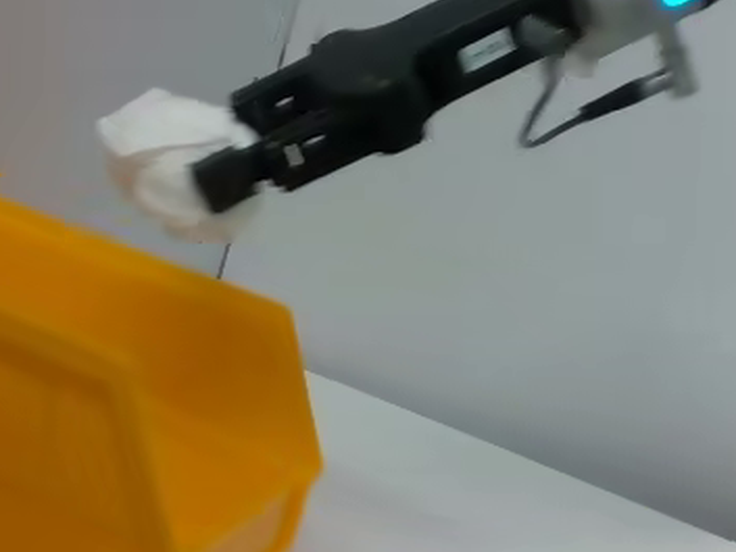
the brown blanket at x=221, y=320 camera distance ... Brown blanket not visible
